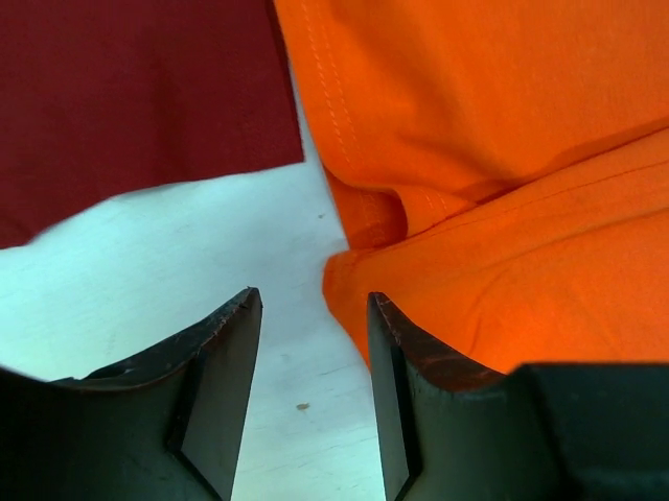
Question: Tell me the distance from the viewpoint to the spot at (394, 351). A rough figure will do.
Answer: 9 centimetres

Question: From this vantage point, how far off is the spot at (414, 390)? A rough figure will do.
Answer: 7 centimetres

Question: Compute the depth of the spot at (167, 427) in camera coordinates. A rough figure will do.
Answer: 7 centimetres

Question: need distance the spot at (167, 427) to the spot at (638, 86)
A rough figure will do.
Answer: 19 centimetres

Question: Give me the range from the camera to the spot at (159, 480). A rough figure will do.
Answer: 7 centimetres

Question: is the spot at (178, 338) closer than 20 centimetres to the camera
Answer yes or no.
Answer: Yes

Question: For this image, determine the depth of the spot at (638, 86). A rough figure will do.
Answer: 15 centimetres

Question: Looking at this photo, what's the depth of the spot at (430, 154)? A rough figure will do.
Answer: 17 centimetres

